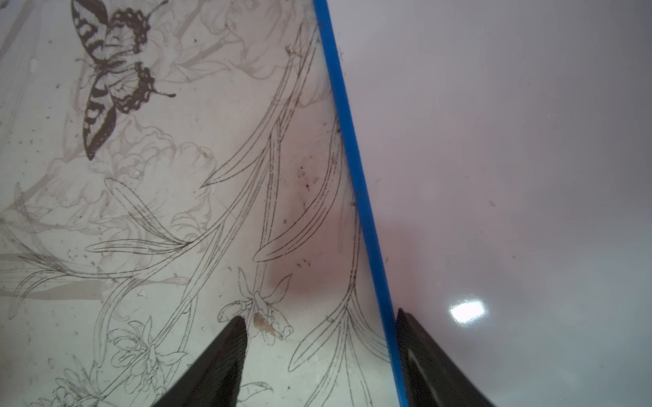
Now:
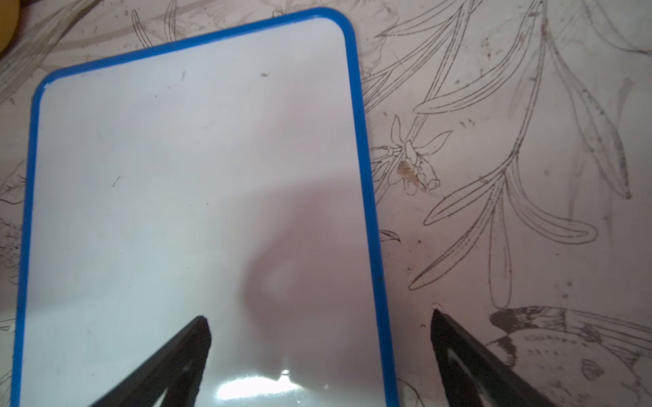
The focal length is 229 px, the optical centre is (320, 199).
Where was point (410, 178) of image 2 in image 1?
[266, 329]
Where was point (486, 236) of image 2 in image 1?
[343, 373]
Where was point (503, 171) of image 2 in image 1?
[345, 307]
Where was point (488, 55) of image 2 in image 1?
[307, 186]
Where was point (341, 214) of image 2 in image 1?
hidden
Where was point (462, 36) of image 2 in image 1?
[278, 170]
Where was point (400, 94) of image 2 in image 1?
[237, 245]
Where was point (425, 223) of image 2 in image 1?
[289, 369]
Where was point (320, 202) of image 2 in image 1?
hidden
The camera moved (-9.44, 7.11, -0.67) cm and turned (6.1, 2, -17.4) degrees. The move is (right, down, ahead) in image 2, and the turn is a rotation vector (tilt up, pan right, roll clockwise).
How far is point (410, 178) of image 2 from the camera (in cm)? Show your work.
Same point in image 1: (266, 329)
Lens distortion: small, but non-square pixels can throw off triangulation
Depth ≈ 11.4 cm
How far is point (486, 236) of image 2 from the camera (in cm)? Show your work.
Same point in image 1: (343, 373)
Lens distortion: small, but non-square pixels can throw off triangulation
Depth ≈ 10.6 cm
